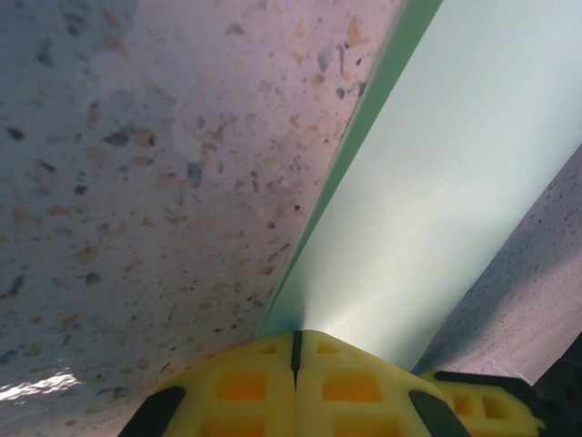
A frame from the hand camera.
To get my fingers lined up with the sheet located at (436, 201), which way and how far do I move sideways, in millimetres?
right 39
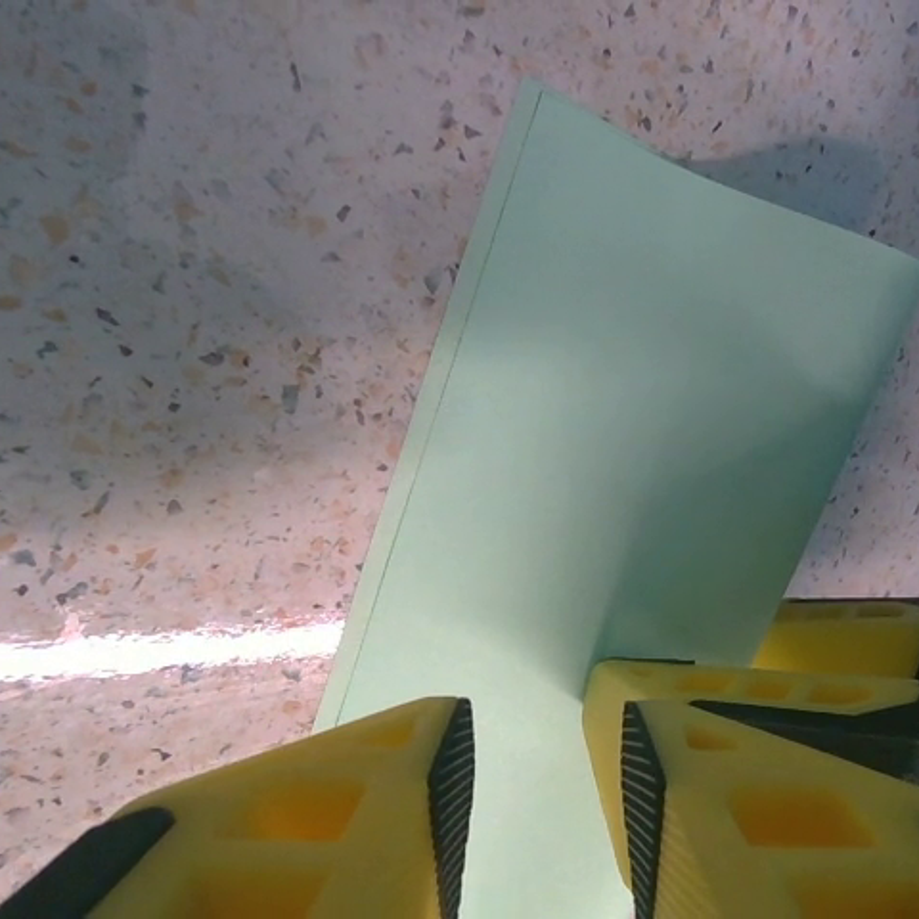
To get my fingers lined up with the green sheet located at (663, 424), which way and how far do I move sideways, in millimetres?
right 22
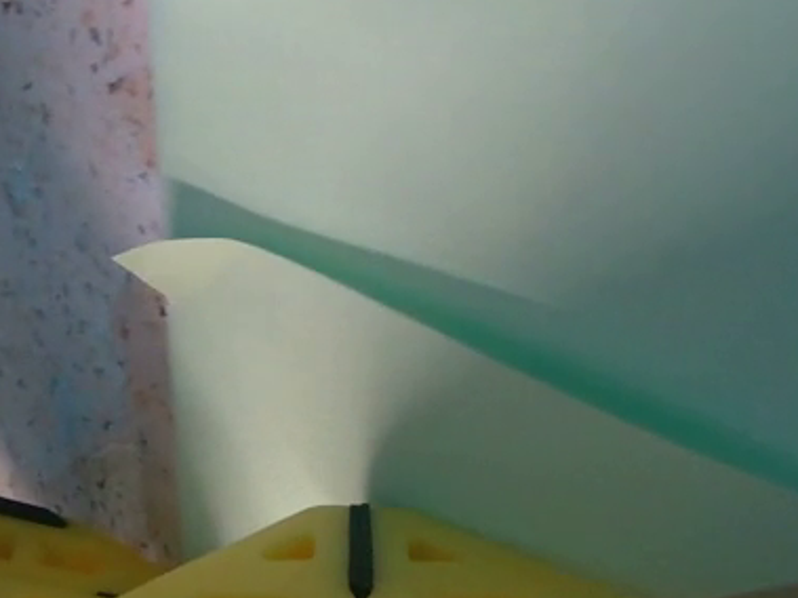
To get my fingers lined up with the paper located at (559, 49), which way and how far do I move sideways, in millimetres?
right 17
